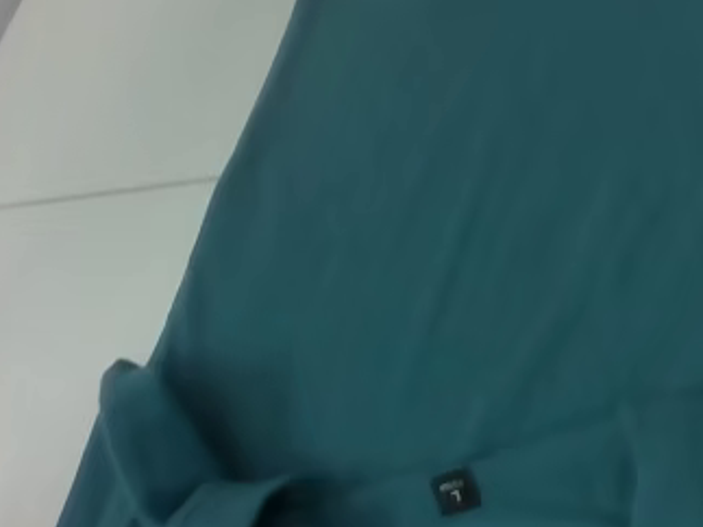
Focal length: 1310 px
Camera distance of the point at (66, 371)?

The camera is 649 mm from the point at (66, 371).

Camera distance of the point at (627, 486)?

The camera is 393 mm from the point at (627, 486).

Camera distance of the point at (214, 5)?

The camera is 752 mm from the point at (214, 5).

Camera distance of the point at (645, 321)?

The camera is 422 mm from the point at (645, 321).

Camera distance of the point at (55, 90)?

The camera is 834 mm from the point at (55, 90).

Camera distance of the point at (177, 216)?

The camera is 657 mm from the point at (177, 216).

